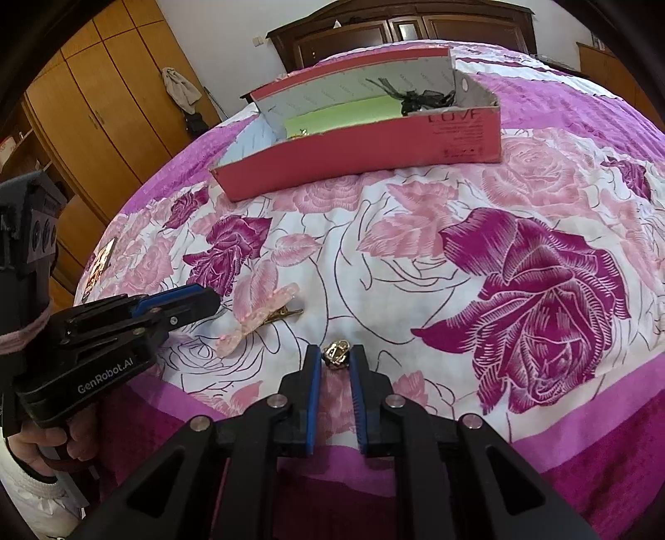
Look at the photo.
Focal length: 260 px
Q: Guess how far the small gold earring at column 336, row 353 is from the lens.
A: Approximately 4.7 in
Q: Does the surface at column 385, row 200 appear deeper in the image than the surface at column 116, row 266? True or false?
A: False
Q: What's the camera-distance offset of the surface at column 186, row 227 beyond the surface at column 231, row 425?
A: Approximately 7.1 in
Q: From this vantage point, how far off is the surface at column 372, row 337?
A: Approximately 4.7 in
